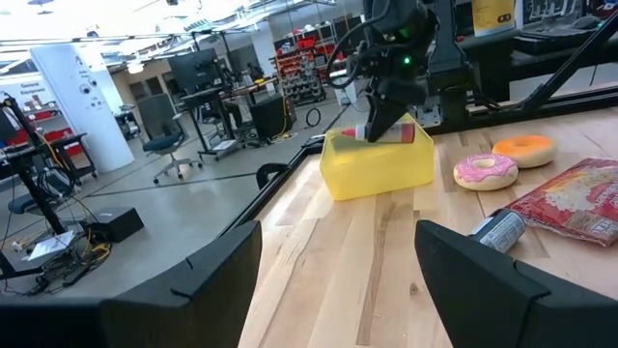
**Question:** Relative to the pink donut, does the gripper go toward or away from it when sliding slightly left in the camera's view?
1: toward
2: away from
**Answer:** 2: away from

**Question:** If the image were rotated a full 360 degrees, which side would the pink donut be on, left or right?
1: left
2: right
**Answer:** 2: right

